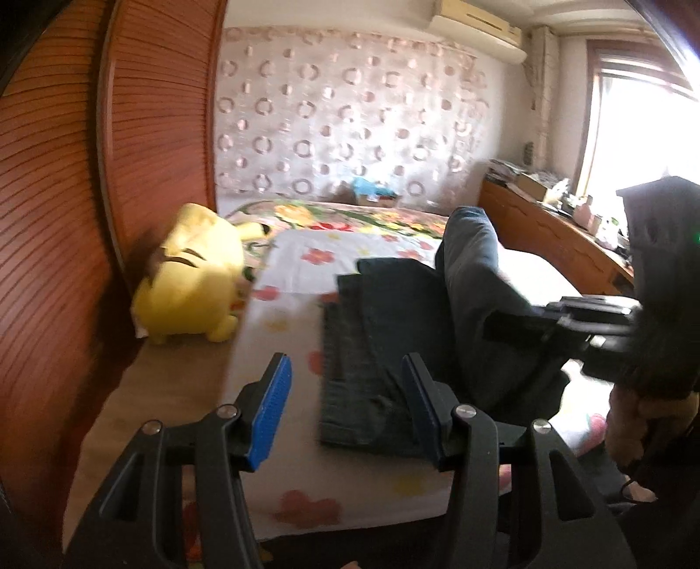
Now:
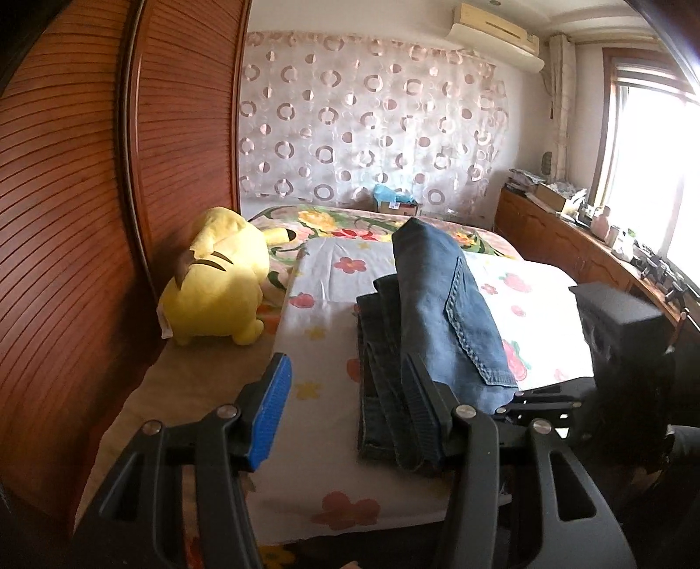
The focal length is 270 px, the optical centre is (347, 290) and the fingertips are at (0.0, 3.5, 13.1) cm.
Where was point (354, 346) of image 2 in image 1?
[318, 338]
